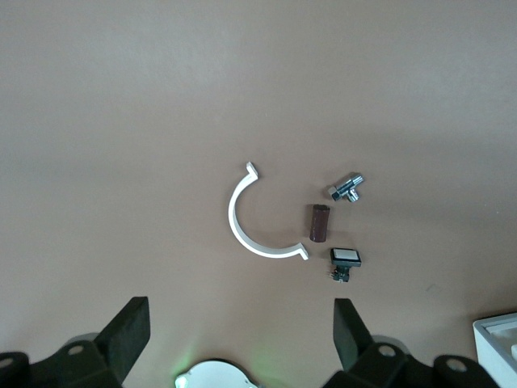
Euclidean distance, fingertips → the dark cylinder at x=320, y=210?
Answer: 383 millimeters
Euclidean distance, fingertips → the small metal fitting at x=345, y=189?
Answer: 392 millimeters
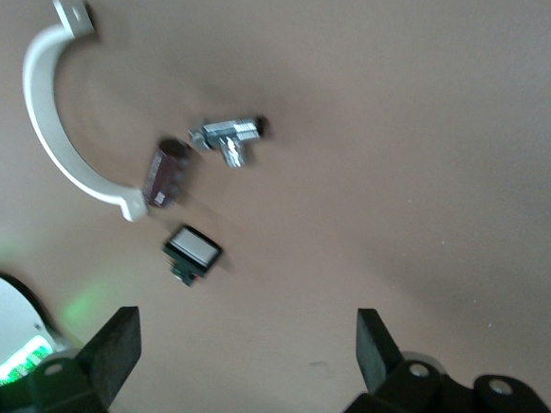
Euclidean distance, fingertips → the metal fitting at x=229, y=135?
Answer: 161 millimeters
